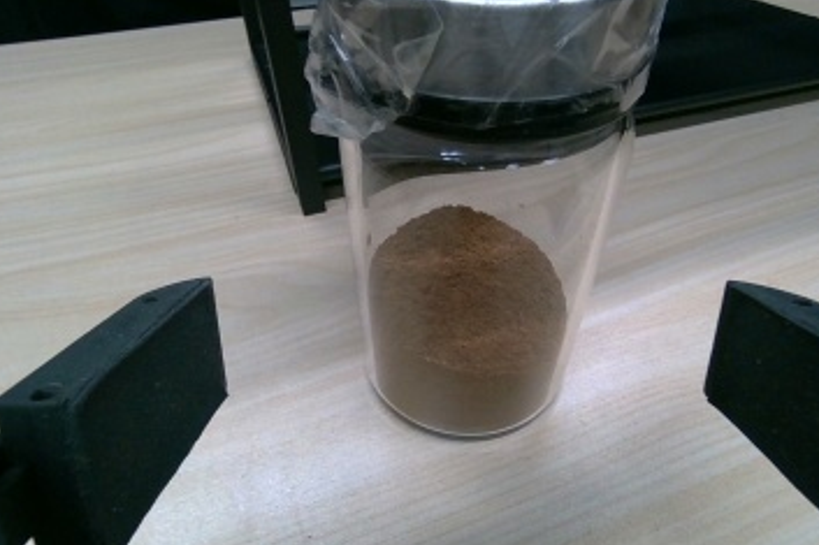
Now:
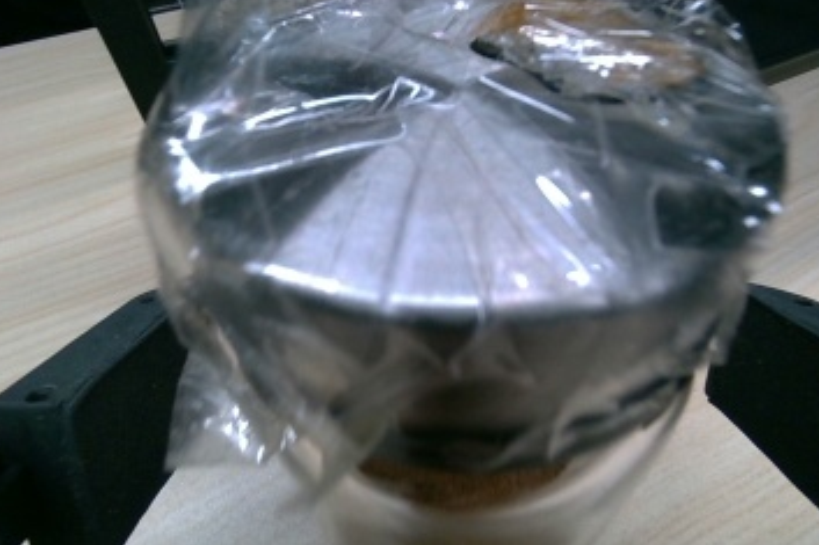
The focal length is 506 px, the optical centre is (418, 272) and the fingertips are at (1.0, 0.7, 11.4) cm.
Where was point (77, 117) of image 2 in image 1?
[189, 82]
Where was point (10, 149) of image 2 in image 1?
[132, 100]
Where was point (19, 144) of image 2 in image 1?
[140, 97]
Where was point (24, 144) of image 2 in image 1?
[143, 98]
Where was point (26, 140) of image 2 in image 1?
[146, 95]
